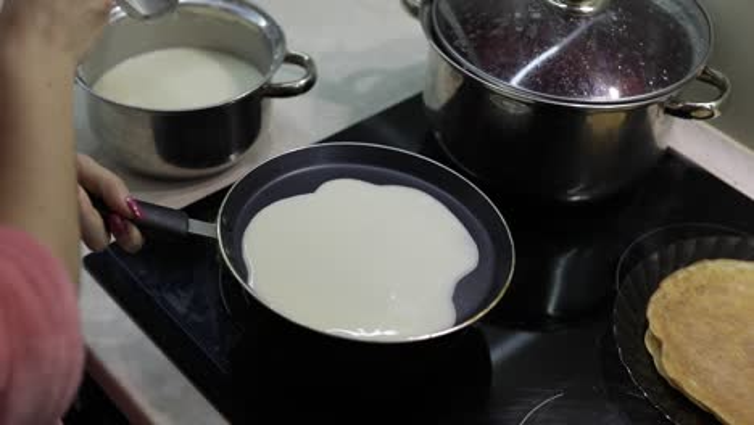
The camera sees the cooked pancake at 661,369 at a depth of 998 mm.
The segment joining the cooked pancake at 661,369 and the black frying pan at 376,173 has a length of 287 mm.
From the look of it, the white batter at 360,259 is 995 mm from the camera.
At its longest, the white batter at 360,259 measures roughly 181 mm.
